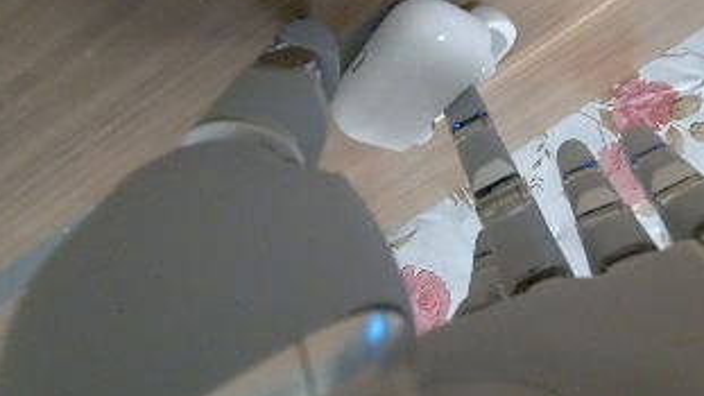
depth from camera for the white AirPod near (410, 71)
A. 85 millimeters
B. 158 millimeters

B

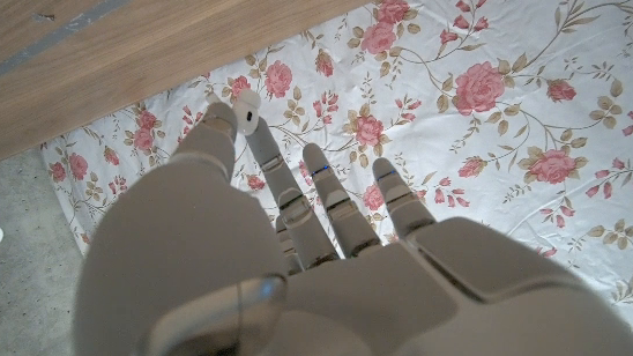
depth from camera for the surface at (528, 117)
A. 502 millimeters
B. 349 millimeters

A

